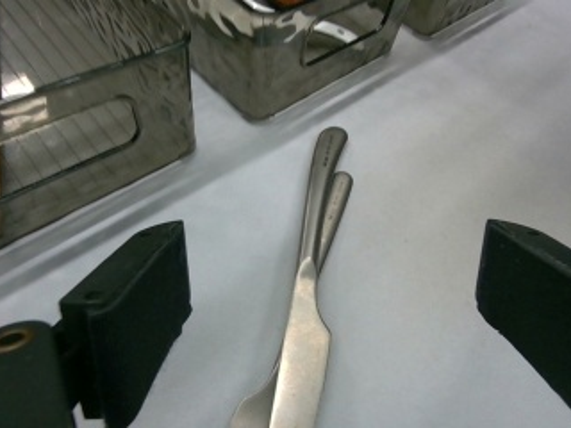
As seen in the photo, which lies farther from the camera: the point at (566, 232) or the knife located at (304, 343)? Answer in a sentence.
Of the point at (566, 232) and the knife located at (304, 343), the more distant from the viewpoint is the point at (566, 232).
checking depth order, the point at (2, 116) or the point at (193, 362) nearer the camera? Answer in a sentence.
Of the point at (2, 116) and the point at (193, 362), the shallower in depth is the point at (2, 116).
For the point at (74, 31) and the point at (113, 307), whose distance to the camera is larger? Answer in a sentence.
Of the point at (74, 31) and the point at (113, 307), the camera is farther from the point at (74, 31).
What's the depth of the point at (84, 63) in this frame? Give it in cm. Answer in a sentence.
The camera depth at the point at (84, 63) is 26.1 centimetres.
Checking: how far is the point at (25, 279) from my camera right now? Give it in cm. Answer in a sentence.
The z-distance from the camera to the point at (25, 279) is 18.5 centimetres.
